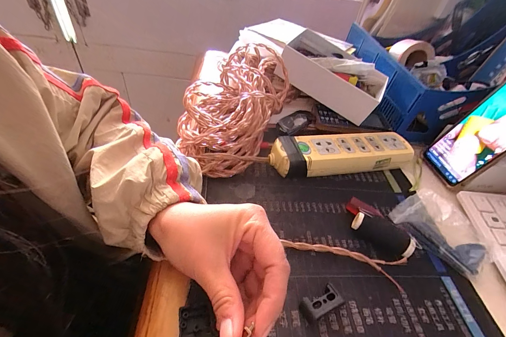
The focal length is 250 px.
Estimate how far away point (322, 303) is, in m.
0.225
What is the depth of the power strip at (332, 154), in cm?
36.3
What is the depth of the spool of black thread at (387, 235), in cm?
28.0
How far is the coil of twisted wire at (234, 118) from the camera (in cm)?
38.5
